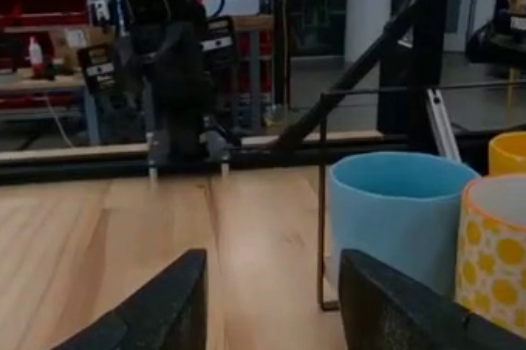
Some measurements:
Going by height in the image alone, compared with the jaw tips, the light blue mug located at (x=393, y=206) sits higher.
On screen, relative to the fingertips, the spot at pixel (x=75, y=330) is lower.
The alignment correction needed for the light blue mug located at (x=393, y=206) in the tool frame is 7.3 cm right and 4.5 cm down.
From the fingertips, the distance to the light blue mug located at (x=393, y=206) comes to 17.6 cm.
